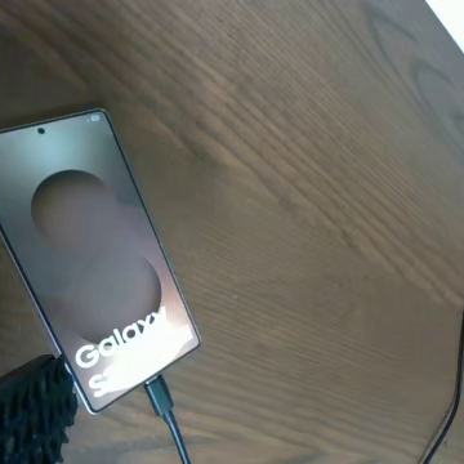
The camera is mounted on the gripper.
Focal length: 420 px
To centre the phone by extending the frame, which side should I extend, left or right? left
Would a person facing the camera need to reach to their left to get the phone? no
